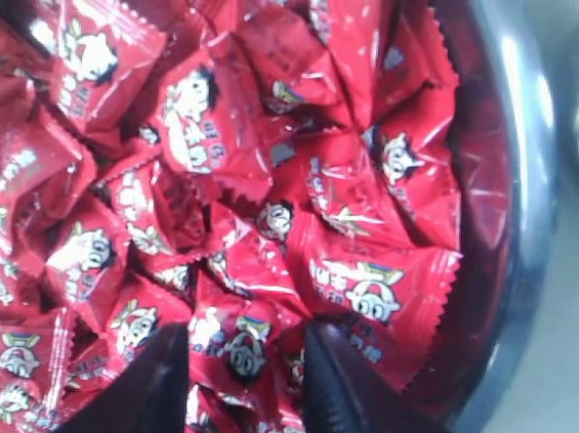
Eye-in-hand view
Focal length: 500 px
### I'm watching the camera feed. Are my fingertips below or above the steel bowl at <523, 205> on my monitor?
In the photo, the fingertips are below the steel bowl at <523, 205>.

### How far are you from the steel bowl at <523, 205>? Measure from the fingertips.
Close to 69 millimetres.

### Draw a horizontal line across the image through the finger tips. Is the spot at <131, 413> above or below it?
In the image, the spot at <131, 413> is below the finger tips.

